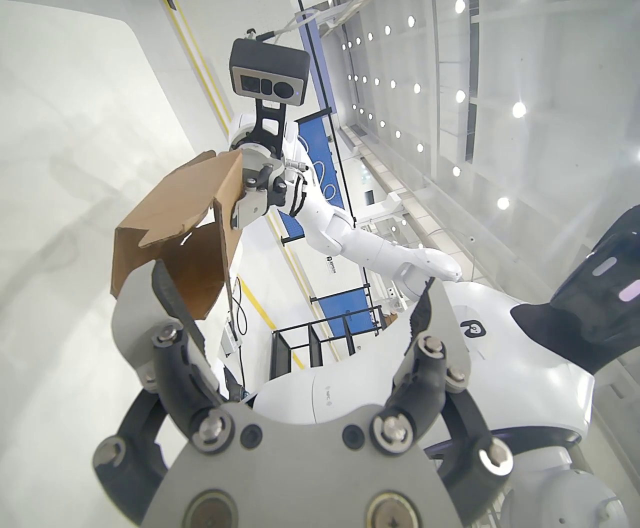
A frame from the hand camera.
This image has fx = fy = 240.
Please report the distance between the lens and the surface at x=175, y=454.
approximately 32.2 cm

The surface at x=270, y=117 — depth?
approximately 26.8 cm

Is the surface at x=363, y=208 or the surface at x=93, y=333 the nearer one?
the surface at x=93, y=333

What is the distance between the camera and the surface at x=309, y=370?
approximately 58.9 cm

So how far is the surface at x=270, y=117 from the surface at x=93, y=333?
approximately 32.1 cm

The surface at x=510, y=212 closer than 800 cm to the lens?
yes

How distant is the surface at x=340, y=35 from the surface at x=510, y=212?
approximately 541.3 cm

